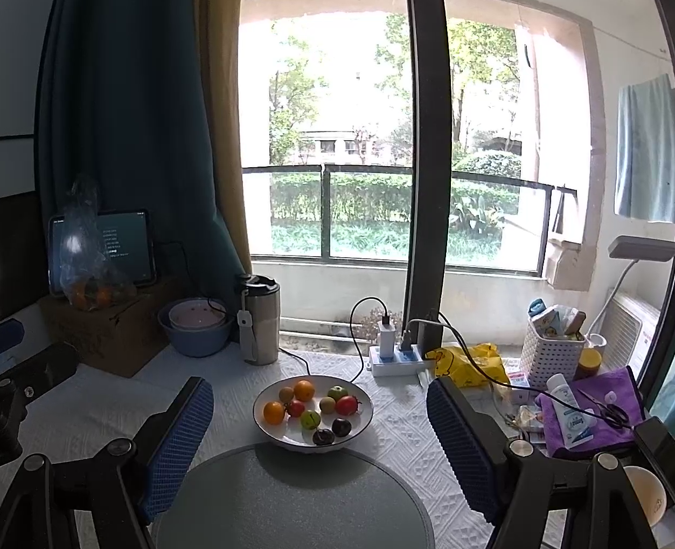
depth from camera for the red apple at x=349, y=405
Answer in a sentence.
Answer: In camera coordinates, the red apple at x=349, y=405 has a depth of 46.6 cm.
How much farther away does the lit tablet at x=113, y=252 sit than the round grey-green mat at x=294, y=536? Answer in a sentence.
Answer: In this image, the lit tablet at x=113, y=252 is behind the round grey-green mat at x=294, y=536 by roughly 31.4 cm.
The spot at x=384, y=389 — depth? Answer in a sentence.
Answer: The spot at x=384, y=389 appears at a camera distance of 55.1 cm.
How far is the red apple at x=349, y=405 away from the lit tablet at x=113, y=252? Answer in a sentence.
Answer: The red apple at x=349, y=405 and the lit tablet at x=113, y=252 sit about 56.2 cm from each other.
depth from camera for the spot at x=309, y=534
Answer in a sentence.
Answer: The distance between the camera and the spot at x=309, y=534 comes out to 27.5 cm.
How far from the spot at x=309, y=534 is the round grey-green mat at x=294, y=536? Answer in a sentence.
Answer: The distance of the round grey-green mat at x=294, y=536 from the spot at x=309, y=534 is about 1.6 cm.
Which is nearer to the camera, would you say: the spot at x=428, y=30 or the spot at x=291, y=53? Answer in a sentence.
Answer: Comparing the spot at x=428, y=30 with the spot at x=291, y=53, the nearer to the camera is the spot at x=428, y=30.
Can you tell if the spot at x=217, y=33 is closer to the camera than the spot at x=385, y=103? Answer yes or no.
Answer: Yes
